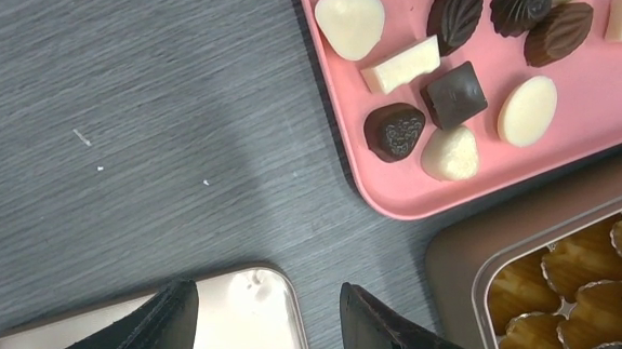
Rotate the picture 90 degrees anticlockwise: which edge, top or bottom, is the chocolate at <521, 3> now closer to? top
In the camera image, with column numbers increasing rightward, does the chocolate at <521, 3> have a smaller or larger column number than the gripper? larger
